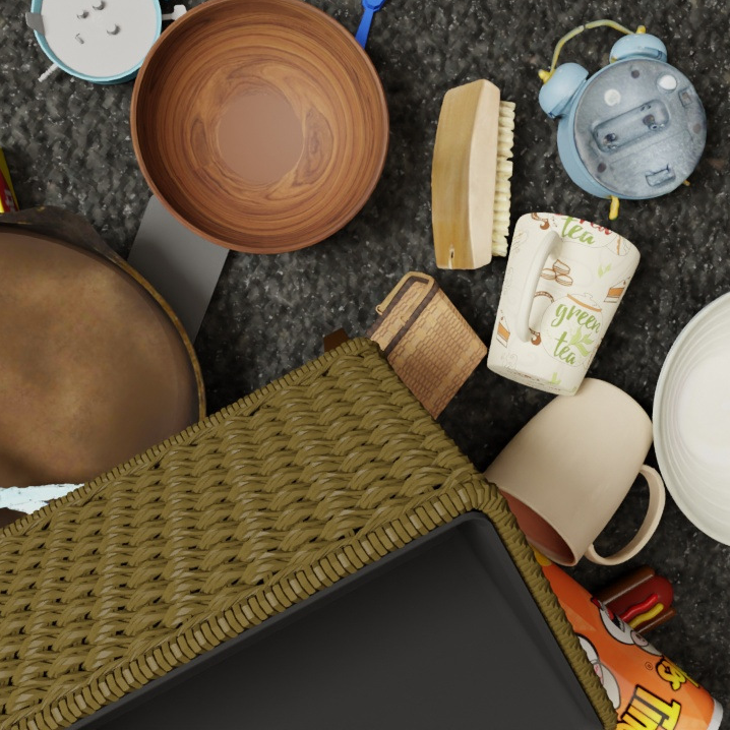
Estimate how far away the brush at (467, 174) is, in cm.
60.1
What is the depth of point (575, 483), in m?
0.568
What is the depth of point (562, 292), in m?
0.533
